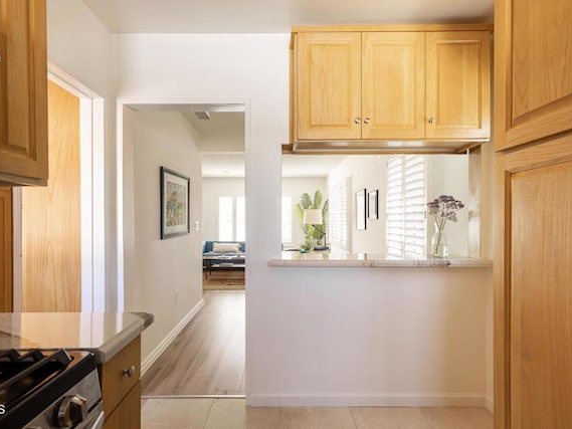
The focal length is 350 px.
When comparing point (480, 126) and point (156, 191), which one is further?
point (156, 191)

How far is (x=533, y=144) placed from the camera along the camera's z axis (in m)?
1.04

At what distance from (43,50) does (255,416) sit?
221 centimetres

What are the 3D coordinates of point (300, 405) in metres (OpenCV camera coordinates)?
(0.09, 1.27, 2.34)

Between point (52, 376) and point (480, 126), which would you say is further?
point (480, 126)

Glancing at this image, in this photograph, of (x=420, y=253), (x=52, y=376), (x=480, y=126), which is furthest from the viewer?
(x=420, y=253)

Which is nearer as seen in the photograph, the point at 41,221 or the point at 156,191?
the point at 41,221

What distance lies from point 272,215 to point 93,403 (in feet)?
5.25

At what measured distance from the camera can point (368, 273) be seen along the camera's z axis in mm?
2365

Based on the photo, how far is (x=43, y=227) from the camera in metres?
2.30

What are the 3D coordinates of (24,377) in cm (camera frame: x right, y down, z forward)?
(-56, 35, 76)

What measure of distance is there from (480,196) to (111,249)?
2488 mm

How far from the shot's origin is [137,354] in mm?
1275

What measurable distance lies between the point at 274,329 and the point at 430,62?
1.94 meters

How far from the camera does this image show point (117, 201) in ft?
7.82

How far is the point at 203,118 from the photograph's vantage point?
3880 millimetres

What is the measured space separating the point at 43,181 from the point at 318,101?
1509mm

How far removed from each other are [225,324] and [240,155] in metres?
3.07

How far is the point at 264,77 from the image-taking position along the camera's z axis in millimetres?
2380

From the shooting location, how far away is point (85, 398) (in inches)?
34.2

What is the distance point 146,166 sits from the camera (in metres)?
3.03

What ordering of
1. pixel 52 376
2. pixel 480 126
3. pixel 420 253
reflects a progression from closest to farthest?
pixel 52 376
pixel 480 126
pixel 420 253

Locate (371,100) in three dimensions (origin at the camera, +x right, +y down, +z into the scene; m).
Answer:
(0.52, -0.69, 2.14)
